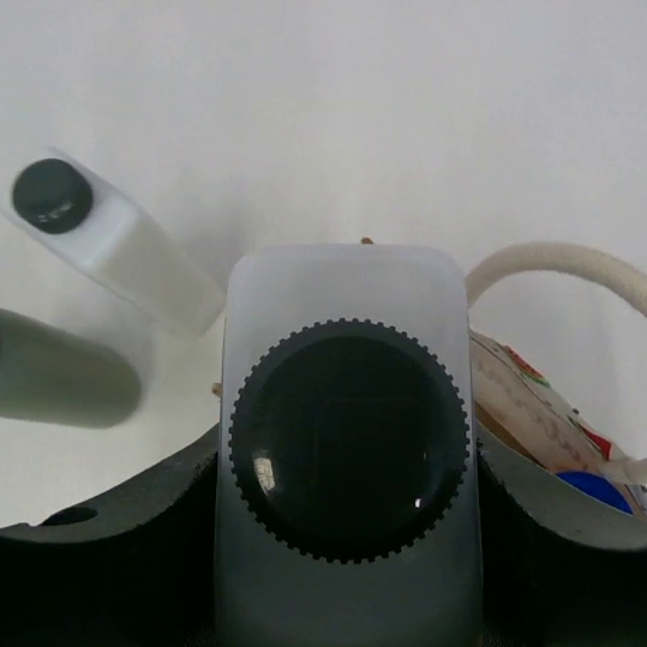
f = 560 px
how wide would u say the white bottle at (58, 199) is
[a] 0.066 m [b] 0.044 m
[b]
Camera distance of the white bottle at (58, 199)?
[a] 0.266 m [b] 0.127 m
[a]
